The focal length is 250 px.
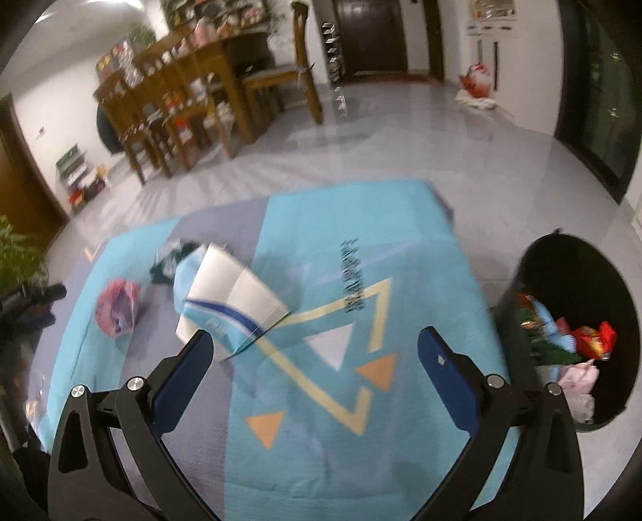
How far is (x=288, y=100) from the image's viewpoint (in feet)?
6.910

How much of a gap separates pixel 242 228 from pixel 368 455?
30.9 cm

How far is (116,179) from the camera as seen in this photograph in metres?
2.086

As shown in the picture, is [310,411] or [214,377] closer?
[310,411]

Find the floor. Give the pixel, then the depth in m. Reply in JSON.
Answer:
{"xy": [401, 132], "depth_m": 1.246}

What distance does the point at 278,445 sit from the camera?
0.157 m

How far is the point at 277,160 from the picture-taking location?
48.43 inches

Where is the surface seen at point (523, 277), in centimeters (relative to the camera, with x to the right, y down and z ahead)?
(21.5, 1.7, 19.5)

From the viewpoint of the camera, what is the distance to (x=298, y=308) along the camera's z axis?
23.9 cm

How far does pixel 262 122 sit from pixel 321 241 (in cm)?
171.7

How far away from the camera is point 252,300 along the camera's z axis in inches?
8.38

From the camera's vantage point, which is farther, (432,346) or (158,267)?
(158,267)

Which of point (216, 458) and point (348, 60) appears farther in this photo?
point (348, 60)

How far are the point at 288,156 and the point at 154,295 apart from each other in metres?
1.141

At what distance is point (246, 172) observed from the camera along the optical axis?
121.3 centimetres

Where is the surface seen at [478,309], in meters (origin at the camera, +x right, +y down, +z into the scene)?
(0.151, 0.046, 0.197)

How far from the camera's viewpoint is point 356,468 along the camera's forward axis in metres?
0.137

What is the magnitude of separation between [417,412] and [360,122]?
167.0 centimetres

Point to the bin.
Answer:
(581, 289)
